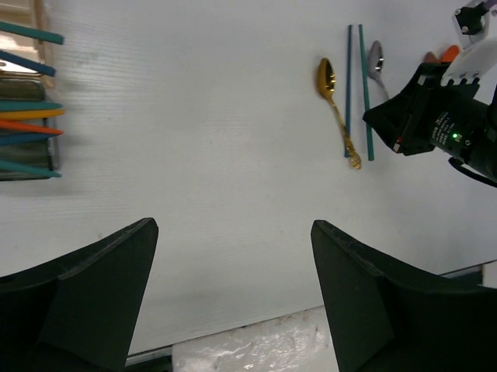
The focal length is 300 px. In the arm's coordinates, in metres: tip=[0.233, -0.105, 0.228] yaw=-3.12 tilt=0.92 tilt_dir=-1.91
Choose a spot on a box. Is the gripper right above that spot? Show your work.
Box: at (43, 46)
Going straight down, the gripper lands at: (161, 197)
Error right in the picture ≈ -0.102 m
Error up in the picture ≈ 0.126 m
Picture right, in the arm's axes = (cos(yaw), sin(yaw)) = (cos(-3.12), sin(-3.12)) = (-1.000, -0.022)
Picture up, in the arm's axes = (-sin(yaw), cos(yaw)) = (0.022, -1.000)
Move = error right × picture right + error up × picture up = -0.102 × (-1.000, -0.022) + 0.126 × (0.022, -1.000) = (0.105, -0.124) m
Goal = tip + move = (0.233, -0.105) + (0.105, -0.124) = (0.338, -0.229) m
Length of the move = √(0.105² + (-0.124)²) = 0.162 m
Lined up (within 0.02 m)? 0.162 ≥ 0.02, so no
